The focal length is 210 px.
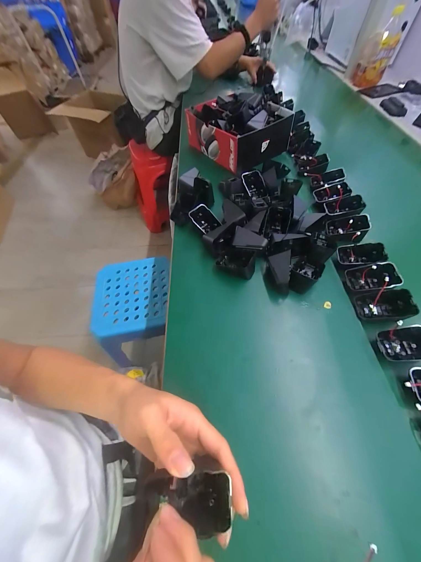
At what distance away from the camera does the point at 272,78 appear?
925 millimetres

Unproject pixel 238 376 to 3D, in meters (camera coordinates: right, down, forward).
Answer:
(0.041, 0.140, 0.310)

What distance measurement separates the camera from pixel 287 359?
30.0cm

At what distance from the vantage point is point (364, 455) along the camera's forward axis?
24.1 centimetres

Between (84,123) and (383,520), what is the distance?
2.21m

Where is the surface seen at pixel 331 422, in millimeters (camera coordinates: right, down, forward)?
(148, 173, 258)

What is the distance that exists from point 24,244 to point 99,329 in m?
1.26

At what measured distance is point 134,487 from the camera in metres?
0.33

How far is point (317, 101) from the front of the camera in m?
0.96

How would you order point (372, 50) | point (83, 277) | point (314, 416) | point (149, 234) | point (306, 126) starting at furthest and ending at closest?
point (149, 234) → point (83, 277) → point (372, 50) → point (306, 126) → point (314, 416)

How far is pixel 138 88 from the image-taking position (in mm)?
863

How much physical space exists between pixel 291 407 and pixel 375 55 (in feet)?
4.17

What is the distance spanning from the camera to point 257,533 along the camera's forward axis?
21.0 centimetres

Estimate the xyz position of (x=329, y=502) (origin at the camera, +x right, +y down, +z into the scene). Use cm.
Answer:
(12.2, 22.8, 21.8)

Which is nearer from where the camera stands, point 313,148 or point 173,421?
point 173,421

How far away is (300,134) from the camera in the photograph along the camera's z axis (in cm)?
61.9

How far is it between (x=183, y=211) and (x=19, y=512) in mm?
483

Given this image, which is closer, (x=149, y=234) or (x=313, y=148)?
(x=313, y=148)

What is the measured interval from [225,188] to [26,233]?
1.60m

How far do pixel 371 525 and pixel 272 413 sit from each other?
0.405 ft

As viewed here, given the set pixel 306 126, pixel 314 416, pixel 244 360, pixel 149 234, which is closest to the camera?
pixel 314 416

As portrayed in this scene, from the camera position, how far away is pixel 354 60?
3.076 feet

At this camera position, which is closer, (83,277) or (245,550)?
(245,550)
